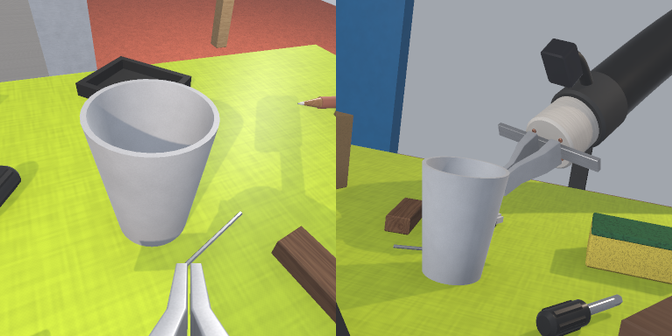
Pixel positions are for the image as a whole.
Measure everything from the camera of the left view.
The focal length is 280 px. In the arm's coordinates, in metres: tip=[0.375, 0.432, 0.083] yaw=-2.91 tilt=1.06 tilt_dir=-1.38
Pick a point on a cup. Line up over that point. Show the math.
Cup: pixel (152, 178)
Going straight down, the gripper lands at: (179, 335)
Error right in the picture ≈ -0.019 m
Error up in the picture ≈ 0.046 m
Picture right, in the arm's axes = (cos(yaw), sin(yaw)) = (cos(-2.91), sin(-2.91)) = (-0.973, -0.230)
Picture up, in the arm's axes = (-sin(yaw), cos(yaw)) = (0.230, -0.973)
Move = error right · picture right + error up · picture up = -0.019 · (-0.973, -0.230) + 0.046 · (0.230, -0.973) = (0.029, -0.040) m
Goal = tip + move = (0.375, 0.432) + (0.029, -0.040) = (0.404, 0.392) m
Length of the move = √(0.029² + (-0.040)²) = 0.049 m
Lined up before the move (within 0.02 m)? 0.049 ≥ 0.02, so no
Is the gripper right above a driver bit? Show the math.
Driver bit: pixel (213, 239)
Going straight down, the gripper lands at: (179, 335)
Error right in the picture ≈ 0.022 m
Error up in the picture ≈ 0.060 m
Picture right, in the arm's axes = (cos(yaw), sin(yaw)) = (cos(-2.91), sin(-2.91)) = (-0.973, -0.230)
Picture up, in the arm's axes = (-sin(yaw), cos(yaw)) = (0.230, -0.973)
Move = error right · picture right + error up · picture up = 0.022 · (-0.973, -0.230) + 0.060 · (0.230, -0.973) = (-0.008, -0.063) m
Goal = tip + move = (0.375, 0.432) + (-0.008, -0.063) = (0.367, 0.369) m
Length of the move = √((-0.008)² + (-0.063)²) = 0.064 m
Lined up (within 0.02 m)? 0.064 ≥ 0.02, so no
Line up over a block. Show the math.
Block: pixel (333, 286)
Going straight down, the gripper lands at: (179, 335)
Error right in the picture ≈ 0.090 m
Error up in the picture ≈ 0.023 m
Picture right, in the arm's axes = (cos(yaw), sin(yaw)) = (cos(-2.91), sin(-2.91)) = (-0.973, -0.230)
Picture up, in the arm's axes = (-sin(yaw), cos(yaw)) = (0.230, -0.973)
Move = error right · picture right + error up · picture up = 0.090 · (-0.973, -0.230) + 0.023 · (0.230, -0.973) = (-0.082, -0.043) m
Goal = tip + move = (0.375, 0.432) + (-0.082, -0.043) = (0.293, 0.389) m
Length of the move = √((-0.082)² + (-0.043)²) = 0.093 m
Lined up before the move (within 0.02 m)? 0.093 ≥ 0.02, so no
